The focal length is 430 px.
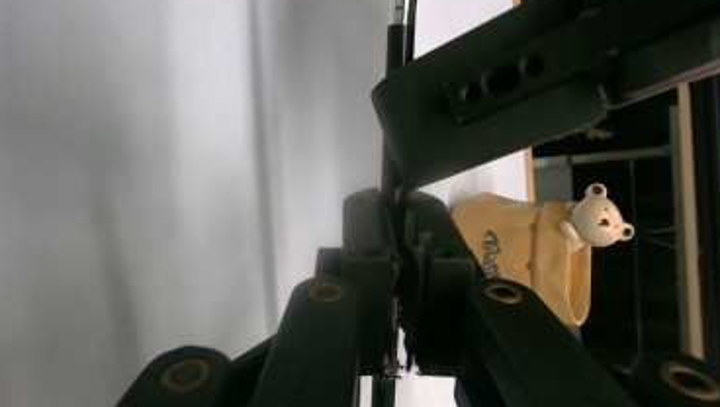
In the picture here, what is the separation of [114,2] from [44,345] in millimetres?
102

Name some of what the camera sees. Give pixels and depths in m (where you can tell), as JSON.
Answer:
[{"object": "small white bear", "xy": [601, 216], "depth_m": 0.235}, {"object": "black rod", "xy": [394, 61]}]

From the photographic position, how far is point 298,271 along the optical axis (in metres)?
0.185

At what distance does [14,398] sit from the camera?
10.5cm

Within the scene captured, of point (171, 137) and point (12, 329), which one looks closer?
point (12, 329)

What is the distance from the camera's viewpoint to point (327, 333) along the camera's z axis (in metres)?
0.060

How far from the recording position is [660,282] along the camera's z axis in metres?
1.624

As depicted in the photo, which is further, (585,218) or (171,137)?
(585,218)

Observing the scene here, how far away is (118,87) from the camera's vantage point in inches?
5.05

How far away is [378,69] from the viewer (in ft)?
0.777

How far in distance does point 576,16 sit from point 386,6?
194 mm

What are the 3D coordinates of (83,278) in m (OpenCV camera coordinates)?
(-0.079, 0.022, 0.119)

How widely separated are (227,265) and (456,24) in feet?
0.838

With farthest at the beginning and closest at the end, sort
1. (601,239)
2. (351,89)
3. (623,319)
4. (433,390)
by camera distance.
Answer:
(623,319), (433,390), (601,239), (351,89)

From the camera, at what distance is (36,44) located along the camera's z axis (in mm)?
112

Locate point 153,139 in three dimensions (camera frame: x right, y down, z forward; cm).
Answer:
(-6.7, -2.1, 13.6)

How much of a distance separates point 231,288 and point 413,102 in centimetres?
10.8

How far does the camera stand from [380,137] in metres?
0.237
